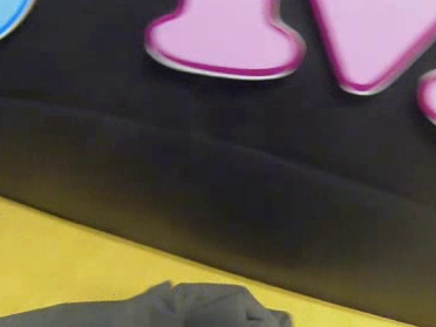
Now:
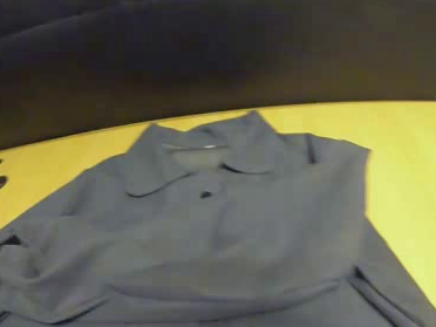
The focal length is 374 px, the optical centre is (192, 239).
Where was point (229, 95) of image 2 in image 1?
[267, 269]
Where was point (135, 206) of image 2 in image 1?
out of view
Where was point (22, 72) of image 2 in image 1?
[43, 147]
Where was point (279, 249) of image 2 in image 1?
out of view
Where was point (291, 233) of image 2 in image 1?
out of view
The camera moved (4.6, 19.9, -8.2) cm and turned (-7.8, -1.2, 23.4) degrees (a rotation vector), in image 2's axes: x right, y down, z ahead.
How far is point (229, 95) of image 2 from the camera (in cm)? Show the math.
Match in image 1: (267, 269)
Lens distortion: too large to triangulate
Depth ~ 55.5 cm
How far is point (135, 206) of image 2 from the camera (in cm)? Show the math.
Match in image 1: out of view, so can't triangulate
Depth ~ 47.2 cm
